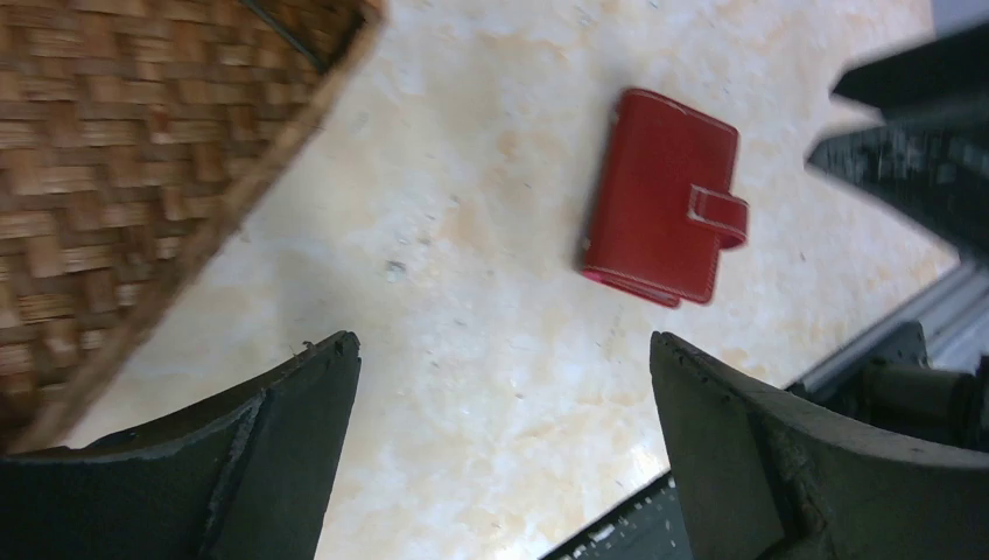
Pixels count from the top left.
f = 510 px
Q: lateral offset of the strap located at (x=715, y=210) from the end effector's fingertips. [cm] 11 cm right.
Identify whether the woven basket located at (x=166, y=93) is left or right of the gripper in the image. Left.
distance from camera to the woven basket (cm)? 17 cm.
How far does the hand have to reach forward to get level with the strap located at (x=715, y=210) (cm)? 12 cm.
